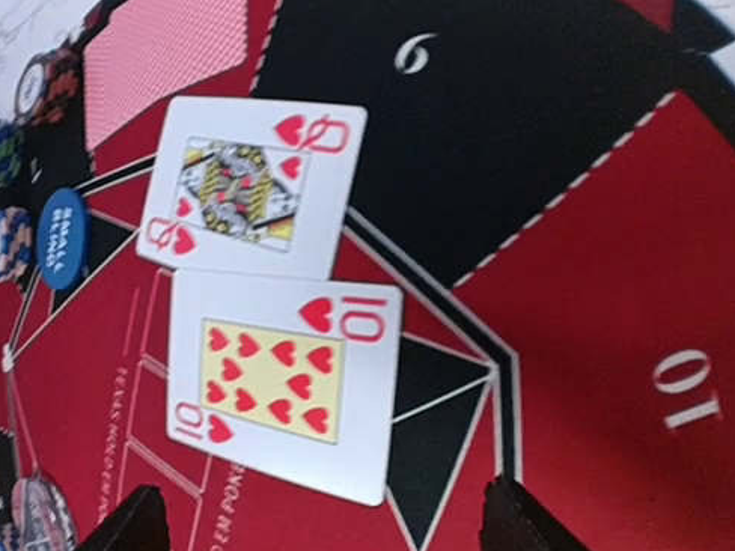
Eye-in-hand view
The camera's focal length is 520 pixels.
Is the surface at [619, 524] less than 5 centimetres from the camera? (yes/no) no
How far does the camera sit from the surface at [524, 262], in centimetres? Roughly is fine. about 12 centimetres
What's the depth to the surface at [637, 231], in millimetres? about 112 millimetres
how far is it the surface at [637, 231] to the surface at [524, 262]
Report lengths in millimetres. about 29 millimetres
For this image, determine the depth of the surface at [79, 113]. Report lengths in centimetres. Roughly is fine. about 22 centimetres
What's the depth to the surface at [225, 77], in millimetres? about 173 millimetres
